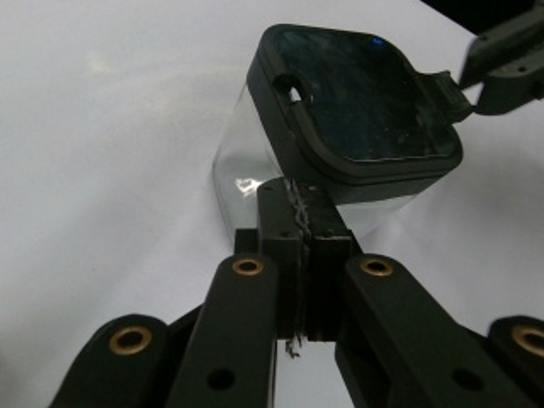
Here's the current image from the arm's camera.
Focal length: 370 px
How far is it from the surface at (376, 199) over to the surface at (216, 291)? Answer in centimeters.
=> ~9.1 centimeters
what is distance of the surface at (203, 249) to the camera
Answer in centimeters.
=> ~17.7 centimeters
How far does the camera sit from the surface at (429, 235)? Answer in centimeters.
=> ~24.3 centimeters
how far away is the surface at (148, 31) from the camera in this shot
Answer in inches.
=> ~9.6 inches
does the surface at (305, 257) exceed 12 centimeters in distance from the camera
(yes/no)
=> no
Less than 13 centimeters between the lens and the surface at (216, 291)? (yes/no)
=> yes
